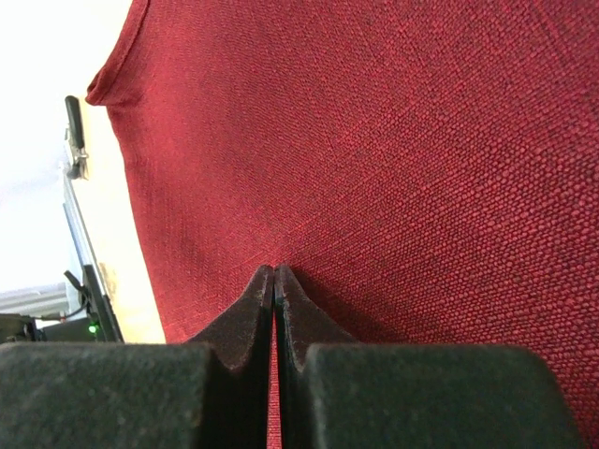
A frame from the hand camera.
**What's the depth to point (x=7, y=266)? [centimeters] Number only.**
68.3

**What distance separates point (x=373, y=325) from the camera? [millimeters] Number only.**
114

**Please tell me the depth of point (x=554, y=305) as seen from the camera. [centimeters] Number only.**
7.7

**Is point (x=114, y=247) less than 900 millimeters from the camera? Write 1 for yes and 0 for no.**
1

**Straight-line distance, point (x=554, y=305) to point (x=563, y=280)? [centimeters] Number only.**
0.5

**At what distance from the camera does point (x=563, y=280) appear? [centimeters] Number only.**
7.5

